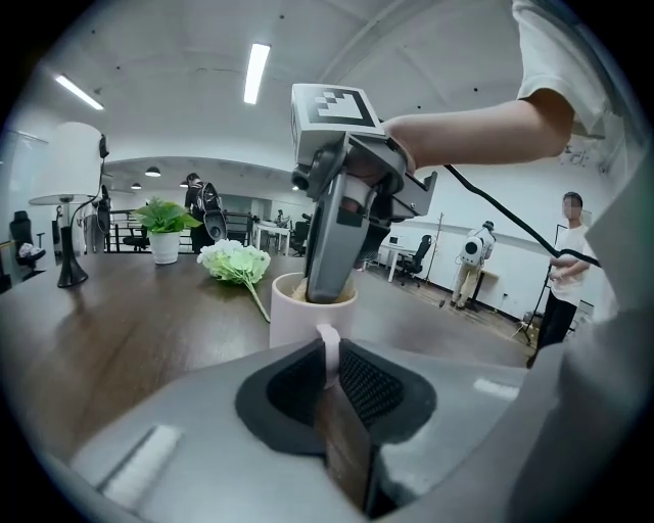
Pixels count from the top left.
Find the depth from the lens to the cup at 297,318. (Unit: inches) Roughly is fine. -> It's 5 in away.
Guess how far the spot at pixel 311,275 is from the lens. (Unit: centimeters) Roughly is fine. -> Approximately 12 cm.
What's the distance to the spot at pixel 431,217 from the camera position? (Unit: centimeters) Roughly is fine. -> Roughly 308 cm from the viewpoint.
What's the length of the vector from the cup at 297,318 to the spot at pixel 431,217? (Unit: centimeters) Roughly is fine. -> 396 cm
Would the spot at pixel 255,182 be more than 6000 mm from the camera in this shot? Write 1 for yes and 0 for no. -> 0
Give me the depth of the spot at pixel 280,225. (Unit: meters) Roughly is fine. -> The camera is 3.46 m from the spot at pixel 280,225.
